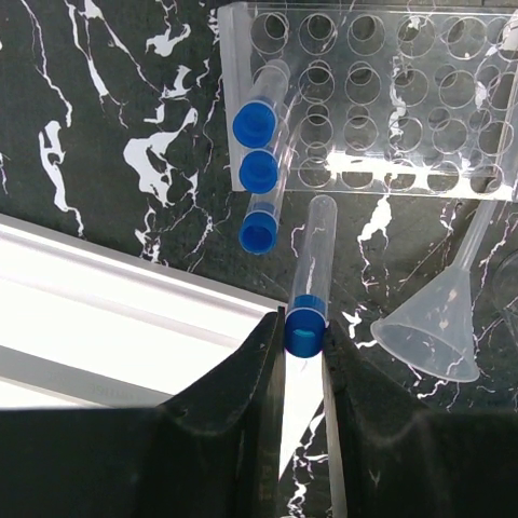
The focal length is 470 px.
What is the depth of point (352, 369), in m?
0.10
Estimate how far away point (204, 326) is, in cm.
28.8
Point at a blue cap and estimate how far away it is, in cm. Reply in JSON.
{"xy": [254, 121], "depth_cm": 14.7}
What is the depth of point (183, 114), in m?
0.23
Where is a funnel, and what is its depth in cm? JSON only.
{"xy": [422, 339], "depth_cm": 28.5}
